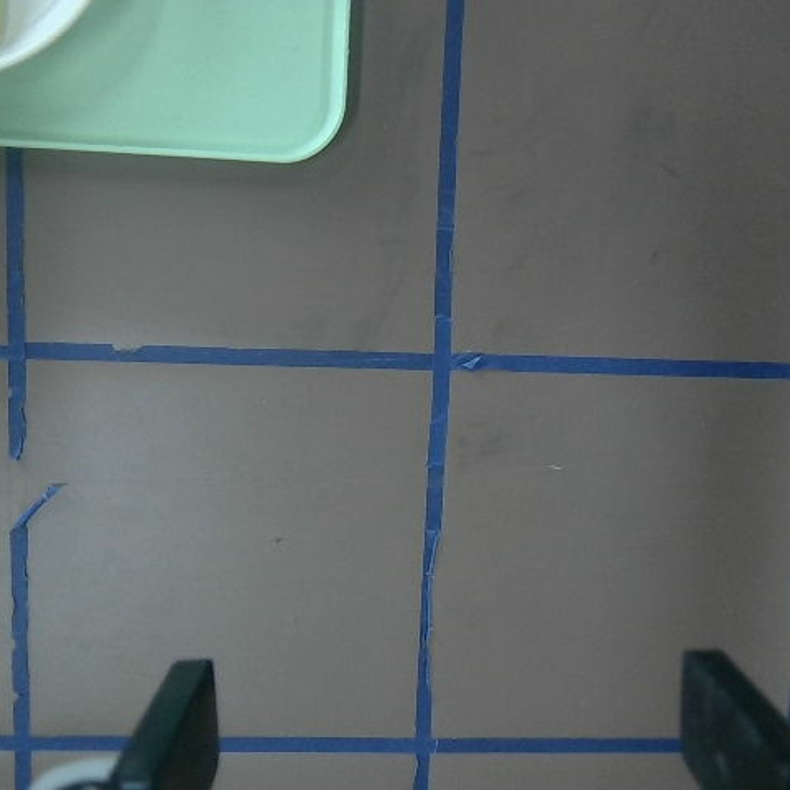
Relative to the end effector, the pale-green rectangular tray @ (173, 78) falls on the left.
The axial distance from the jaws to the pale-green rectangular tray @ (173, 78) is twenty-eight centimetres.
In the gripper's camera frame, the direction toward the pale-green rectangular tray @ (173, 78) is up.
